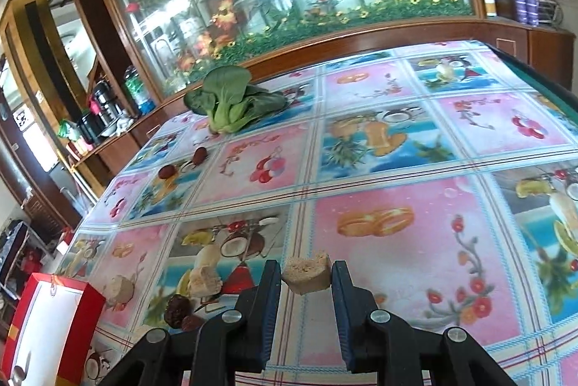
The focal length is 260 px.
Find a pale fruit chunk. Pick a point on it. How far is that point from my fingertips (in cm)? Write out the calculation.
Where the fingertips would meet: at (307, 272), depth ≈ 12.9 cm
Pale fruit chunk: at (305, 275), depth ≈ 11.6 cm
Forward = object depth - fingertip depth = 11.6 - 12.9 = -1.3 cm
Right of the fingertips ≈ -0.1 cm
Down from the fingertips ≈ -0.2 cm
Distance = √(forward² + right² + down²) = √((-1.3)² + (-0.1)² + (-0.2)²) = 1.3 cm
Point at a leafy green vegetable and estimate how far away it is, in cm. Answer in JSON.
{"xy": [226, 97], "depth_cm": 33.5}
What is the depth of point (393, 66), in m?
0.359
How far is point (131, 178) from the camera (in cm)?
40.4
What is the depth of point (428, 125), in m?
0.232
